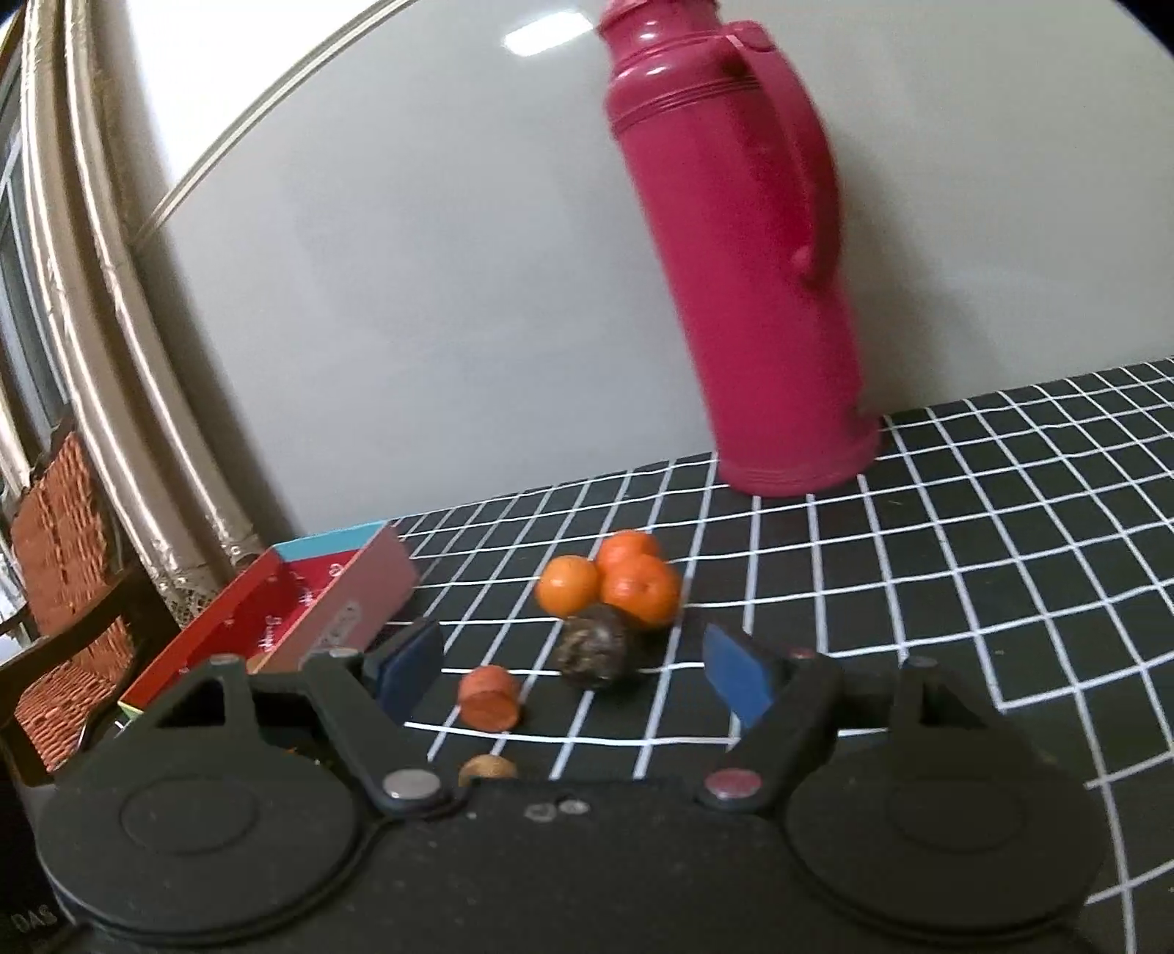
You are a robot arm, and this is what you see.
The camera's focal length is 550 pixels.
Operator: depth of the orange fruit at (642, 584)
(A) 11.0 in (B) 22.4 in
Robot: (A)
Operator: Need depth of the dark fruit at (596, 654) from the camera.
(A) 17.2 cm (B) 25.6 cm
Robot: (B)
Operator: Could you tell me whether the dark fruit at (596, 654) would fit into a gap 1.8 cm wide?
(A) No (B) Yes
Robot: (A)
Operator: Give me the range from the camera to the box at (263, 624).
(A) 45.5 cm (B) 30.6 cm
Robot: (A)
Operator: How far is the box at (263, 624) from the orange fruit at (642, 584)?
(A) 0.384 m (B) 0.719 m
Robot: (A)
